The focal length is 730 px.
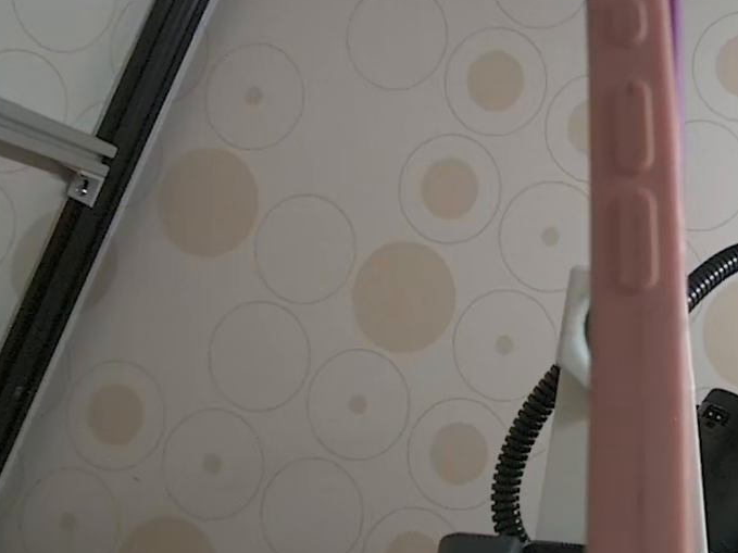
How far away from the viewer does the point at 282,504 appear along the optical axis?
790 millimetres

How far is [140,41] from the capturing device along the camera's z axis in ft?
2.872

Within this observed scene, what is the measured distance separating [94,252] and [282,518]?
0.318 metres

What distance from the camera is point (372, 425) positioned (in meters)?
0.767

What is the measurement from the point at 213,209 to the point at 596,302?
0.803m

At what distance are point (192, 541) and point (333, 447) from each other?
16.7 centimetres

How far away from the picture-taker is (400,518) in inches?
29.33

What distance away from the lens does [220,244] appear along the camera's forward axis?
2.786 feet

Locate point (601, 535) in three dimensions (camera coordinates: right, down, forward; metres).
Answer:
(0.021, 0.023, 0.065)

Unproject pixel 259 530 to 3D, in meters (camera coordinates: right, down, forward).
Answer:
(-0.100, 0.241, 0.795)

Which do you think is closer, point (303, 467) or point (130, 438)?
point (303, 467)

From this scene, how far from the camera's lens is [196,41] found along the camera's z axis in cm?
88.9

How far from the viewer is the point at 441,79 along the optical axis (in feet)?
2.594

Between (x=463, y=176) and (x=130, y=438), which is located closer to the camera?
(x=463, y=176)

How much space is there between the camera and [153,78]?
871 mm

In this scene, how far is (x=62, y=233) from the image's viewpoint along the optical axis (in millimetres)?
879

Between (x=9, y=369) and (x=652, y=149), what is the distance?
0.885 m

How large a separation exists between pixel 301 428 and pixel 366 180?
24.4 cm

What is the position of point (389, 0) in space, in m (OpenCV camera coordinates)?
(0.032, -0.266, 0.823)
